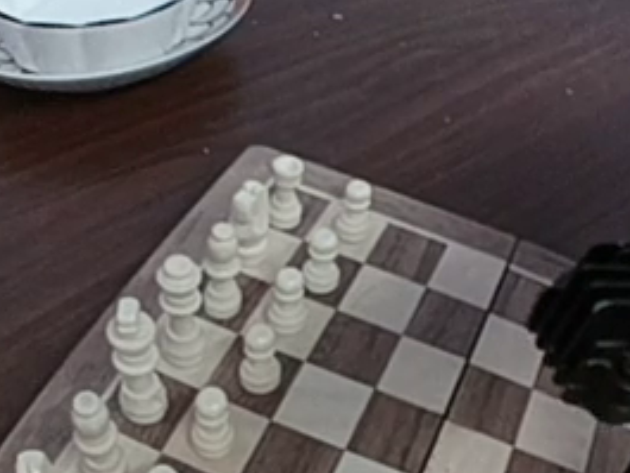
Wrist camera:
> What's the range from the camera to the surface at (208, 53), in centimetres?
51.6
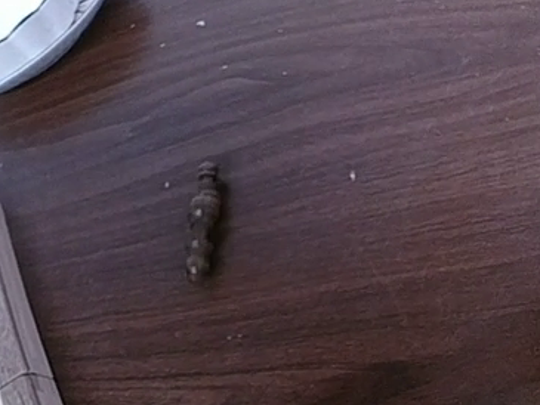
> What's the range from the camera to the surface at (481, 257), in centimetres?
22.8
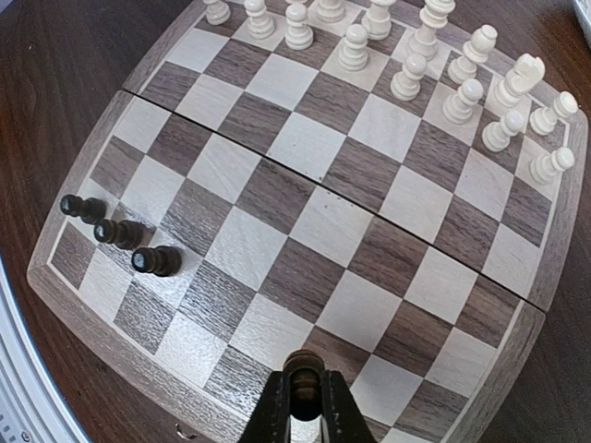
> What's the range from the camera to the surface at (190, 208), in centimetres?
15.0
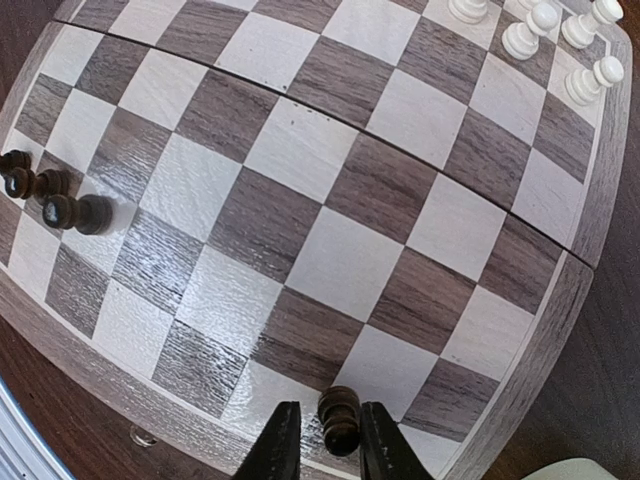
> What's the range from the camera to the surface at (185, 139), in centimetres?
11.1
